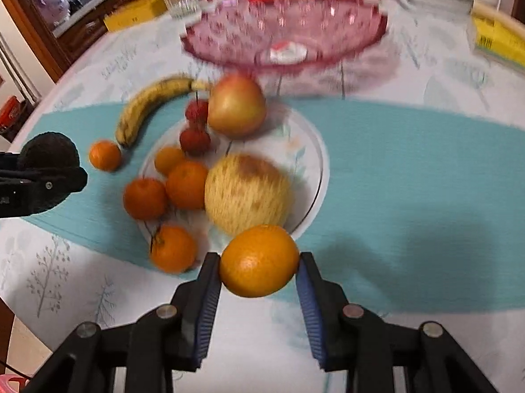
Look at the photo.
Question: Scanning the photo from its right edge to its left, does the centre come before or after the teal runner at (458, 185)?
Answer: after

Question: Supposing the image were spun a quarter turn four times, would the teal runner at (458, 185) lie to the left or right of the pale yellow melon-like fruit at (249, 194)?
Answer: right

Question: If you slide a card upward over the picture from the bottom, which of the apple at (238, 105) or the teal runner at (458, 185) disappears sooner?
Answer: the teal runner

